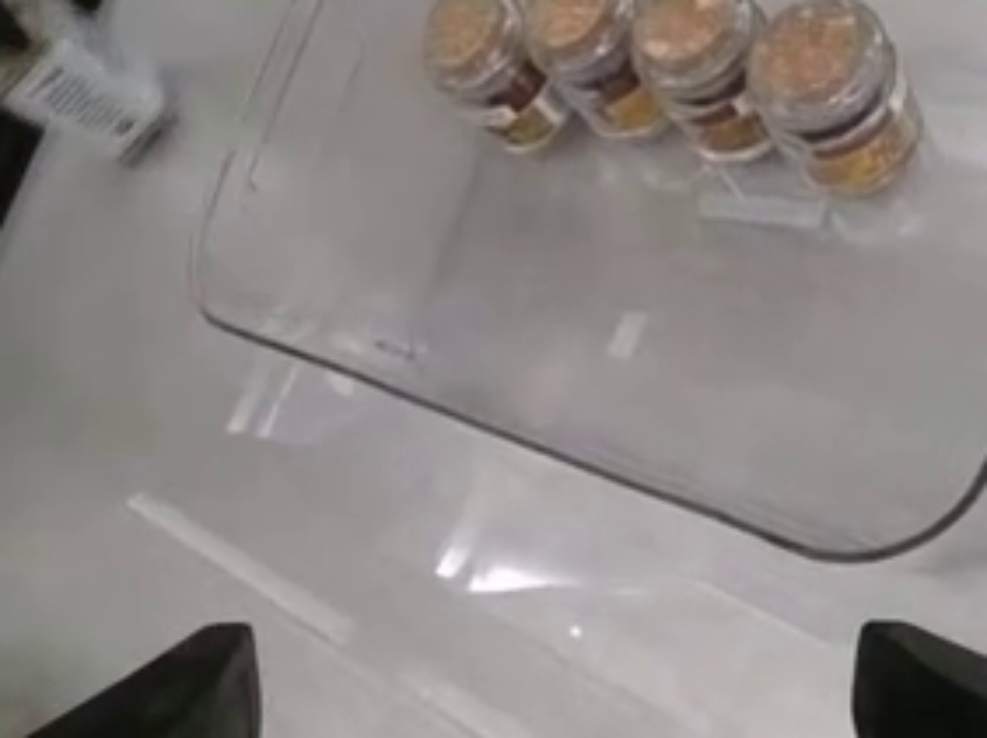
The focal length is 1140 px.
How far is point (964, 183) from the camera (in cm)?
34.9
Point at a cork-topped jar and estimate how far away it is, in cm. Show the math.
Pixel: (484, 71)
Opposite edges: (445, 93), (527, 55)
Size in the image = √((527 - 445)² + (93 - 55)²) = 90 px
Physical size ≈ 3.1 cm
Distance from the camera = focal length × physical size / size in the image = 1140 × 3.1 / 90 = 39.3 cm
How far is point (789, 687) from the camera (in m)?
0.347
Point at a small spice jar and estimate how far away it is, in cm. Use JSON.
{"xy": [834, 99], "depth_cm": 31.2}
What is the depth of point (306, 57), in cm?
51.7
